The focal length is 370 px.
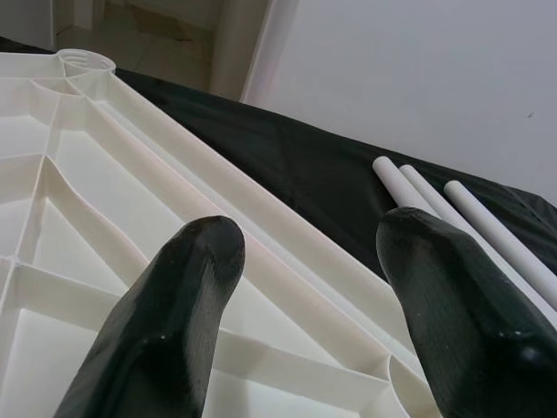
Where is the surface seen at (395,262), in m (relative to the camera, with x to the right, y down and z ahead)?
(0.029, 0.013, 0.092)

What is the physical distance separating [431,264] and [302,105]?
1.827ft

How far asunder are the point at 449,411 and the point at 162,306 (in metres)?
0.055

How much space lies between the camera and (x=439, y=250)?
0.239ft

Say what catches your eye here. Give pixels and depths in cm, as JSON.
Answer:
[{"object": "panel", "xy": [83, 214], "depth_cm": 18.5}]

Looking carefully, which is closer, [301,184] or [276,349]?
[276,349]

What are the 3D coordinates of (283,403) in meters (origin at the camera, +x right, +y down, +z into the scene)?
(0.002, 0.081, 0.153)

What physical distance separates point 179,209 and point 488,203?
1.606 ft

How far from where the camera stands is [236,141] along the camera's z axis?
374 millimetres

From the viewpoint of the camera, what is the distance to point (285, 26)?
535mm

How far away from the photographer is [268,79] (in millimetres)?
579

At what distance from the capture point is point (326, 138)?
1.517 ft

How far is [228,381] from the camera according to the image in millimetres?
152

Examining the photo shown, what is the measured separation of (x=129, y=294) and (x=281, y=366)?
4.07 inches

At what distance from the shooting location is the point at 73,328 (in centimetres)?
14.7

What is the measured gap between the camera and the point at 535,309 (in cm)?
6.0

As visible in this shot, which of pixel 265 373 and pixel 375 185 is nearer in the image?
pixel 265 373

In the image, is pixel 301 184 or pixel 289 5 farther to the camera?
pixel 289 5
